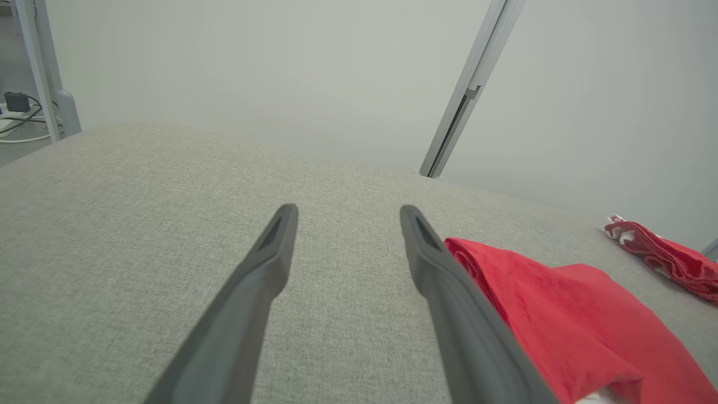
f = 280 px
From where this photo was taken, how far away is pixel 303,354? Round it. 18 cm
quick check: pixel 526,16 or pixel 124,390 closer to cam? Pixel 124,390
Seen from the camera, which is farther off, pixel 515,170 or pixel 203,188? Pixel 515,170
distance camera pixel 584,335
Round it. 18 cm
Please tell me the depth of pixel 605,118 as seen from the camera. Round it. 70 cm
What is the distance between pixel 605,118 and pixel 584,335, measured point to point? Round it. 79 cm
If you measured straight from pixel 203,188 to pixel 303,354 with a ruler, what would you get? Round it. 20 cm
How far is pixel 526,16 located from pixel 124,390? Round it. 84 cm
